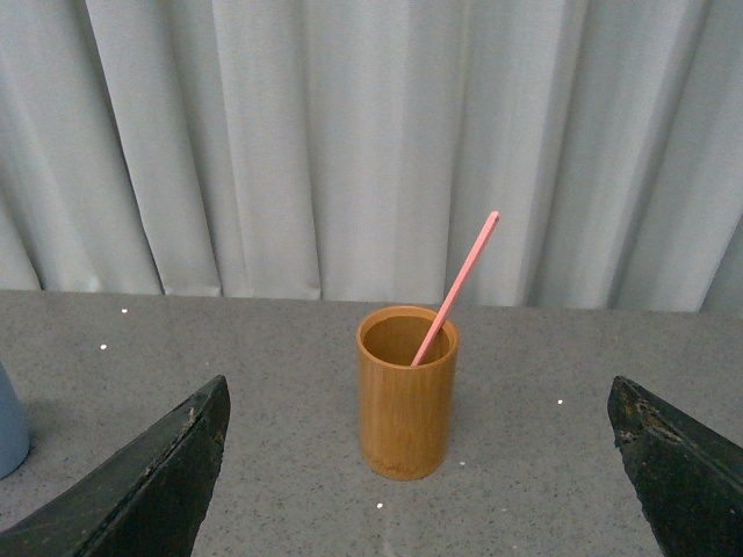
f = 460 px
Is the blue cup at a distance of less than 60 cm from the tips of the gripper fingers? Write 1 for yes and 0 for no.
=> 1
